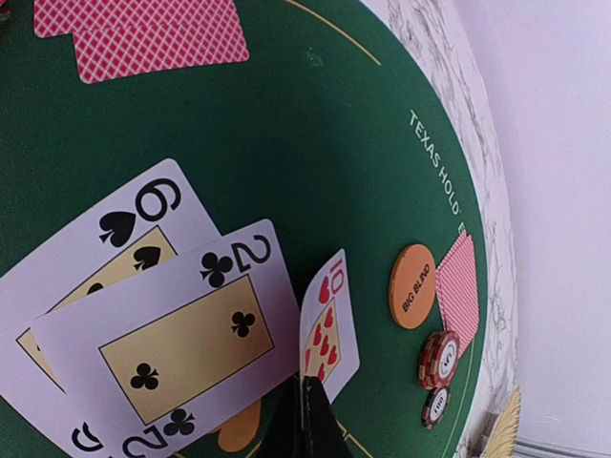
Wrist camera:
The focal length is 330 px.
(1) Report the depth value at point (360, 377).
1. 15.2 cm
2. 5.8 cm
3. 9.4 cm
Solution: 1
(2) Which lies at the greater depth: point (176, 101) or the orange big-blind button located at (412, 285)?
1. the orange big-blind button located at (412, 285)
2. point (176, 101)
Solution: 1
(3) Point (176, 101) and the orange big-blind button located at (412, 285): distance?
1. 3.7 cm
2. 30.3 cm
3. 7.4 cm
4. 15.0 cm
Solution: 4
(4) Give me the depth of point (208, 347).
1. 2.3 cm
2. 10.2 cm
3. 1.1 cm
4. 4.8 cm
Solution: 2
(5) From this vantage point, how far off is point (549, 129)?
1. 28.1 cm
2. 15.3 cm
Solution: 1
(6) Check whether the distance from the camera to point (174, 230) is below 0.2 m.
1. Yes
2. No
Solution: 1
